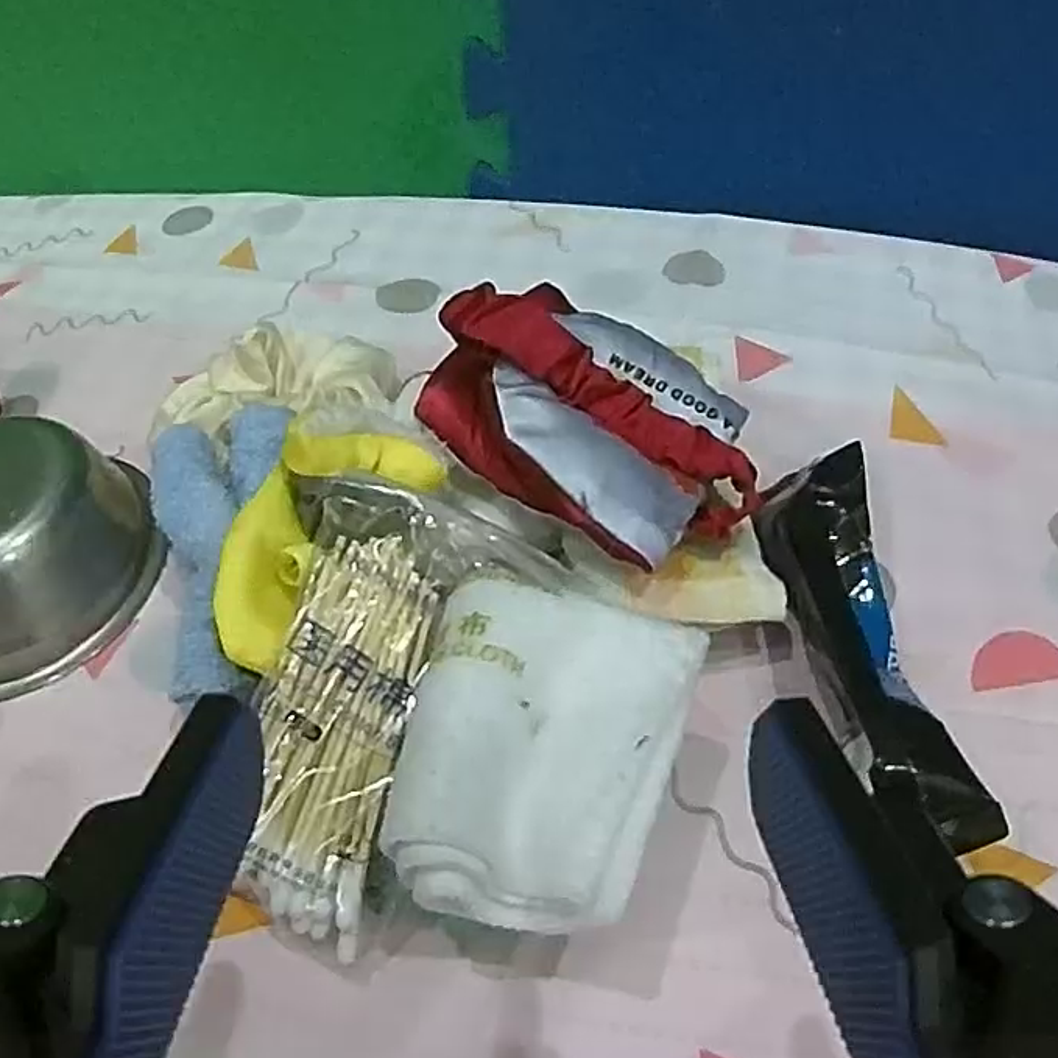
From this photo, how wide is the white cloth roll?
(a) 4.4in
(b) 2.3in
(b) 2.3in
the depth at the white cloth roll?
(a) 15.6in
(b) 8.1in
(b) 8.1in
